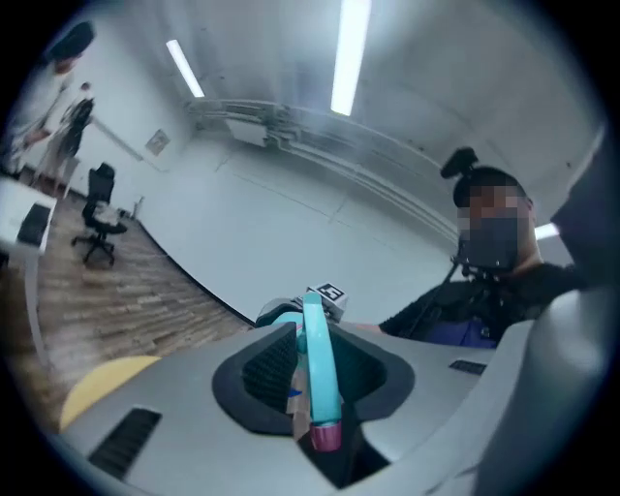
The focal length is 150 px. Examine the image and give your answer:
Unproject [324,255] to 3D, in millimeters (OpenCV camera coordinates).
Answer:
(264, 158, 2502)

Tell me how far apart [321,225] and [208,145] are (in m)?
3.783

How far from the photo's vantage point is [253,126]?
2.243 meters

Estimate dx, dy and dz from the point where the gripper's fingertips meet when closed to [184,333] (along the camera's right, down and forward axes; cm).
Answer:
(-146.1, 97.4, 113.2)

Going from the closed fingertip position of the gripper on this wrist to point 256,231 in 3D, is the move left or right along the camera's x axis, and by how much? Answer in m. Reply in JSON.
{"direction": "left", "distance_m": 0.975}

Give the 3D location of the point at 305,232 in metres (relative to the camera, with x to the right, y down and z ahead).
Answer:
(-0.056, -0.235, 2.570)

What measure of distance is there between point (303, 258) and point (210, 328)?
1.797 meters

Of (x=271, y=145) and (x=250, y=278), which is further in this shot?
(x=271, y=145)

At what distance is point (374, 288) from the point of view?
2.391 meters

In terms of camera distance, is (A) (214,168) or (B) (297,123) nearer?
(B) (297,123)

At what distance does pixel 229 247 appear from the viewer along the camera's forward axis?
99.97 inches

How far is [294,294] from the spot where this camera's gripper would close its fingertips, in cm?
241.4

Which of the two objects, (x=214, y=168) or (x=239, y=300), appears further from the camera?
(x=214, y=168)

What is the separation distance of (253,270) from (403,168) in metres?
3.429

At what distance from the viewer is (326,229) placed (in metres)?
2.580

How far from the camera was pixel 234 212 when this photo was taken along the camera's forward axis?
104.54 inches

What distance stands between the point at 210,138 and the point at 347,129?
3.686m

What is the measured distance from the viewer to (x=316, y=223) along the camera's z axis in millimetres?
2600

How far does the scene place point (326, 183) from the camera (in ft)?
8.969

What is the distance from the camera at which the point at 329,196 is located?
2687mm

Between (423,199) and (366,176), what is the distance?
5.046 feet

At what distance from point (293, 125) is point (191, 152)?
10.264 ft

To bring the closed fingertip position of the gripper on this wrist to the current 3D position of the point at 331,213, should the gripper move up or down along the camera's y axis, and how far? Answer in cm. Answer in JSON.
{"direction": "up", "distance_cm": 65.6}

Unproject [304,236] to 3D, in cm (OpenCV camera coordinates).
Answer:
(-7.3, -16.5, 255.9)

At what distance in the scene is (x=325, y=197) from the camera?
8.814 feet
